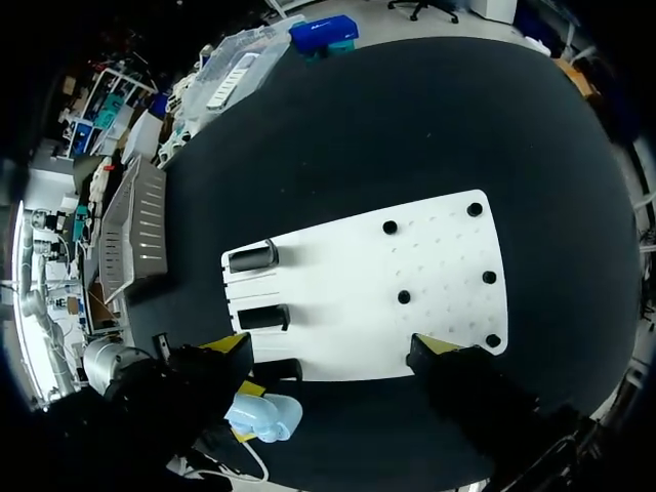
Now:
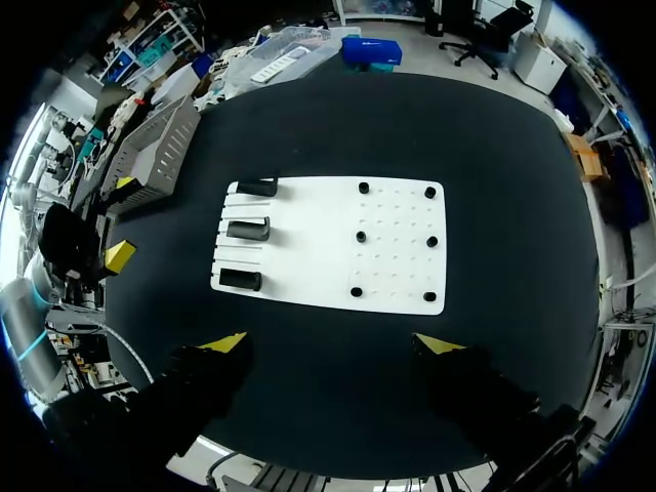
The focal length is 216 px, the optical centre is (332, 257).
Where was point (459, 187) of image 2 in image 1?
[498, 184]
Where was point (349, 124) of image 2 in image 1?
[339, 134]
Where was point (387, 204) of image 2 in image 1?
[425, 240]
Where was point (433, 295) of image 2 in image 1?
[496, 339]
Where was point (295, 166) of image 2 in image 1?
[292, 212]
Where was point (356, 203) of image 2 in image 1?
[385, 250]
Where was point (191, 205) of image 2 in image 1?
[191, 284]
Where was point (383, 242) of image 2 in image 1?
[431, 293]
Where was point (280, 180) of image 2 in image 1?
[278, 241]
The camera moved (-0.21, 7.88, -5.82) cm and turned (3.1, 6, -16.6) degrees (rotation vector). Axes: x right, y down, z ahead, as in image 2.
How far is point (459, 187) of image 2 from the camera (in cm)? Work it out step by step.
Same point in image 1: (498, 184)
Lens distortion: too large to triangulate
Estimated depth ≈ 23.7 cm
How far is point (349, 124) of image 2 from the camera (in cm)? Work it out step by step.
Same point in image 1: (339, 134)
Lens distortion: too large to triangulate
Estimated depth ≈ 28.1 cm
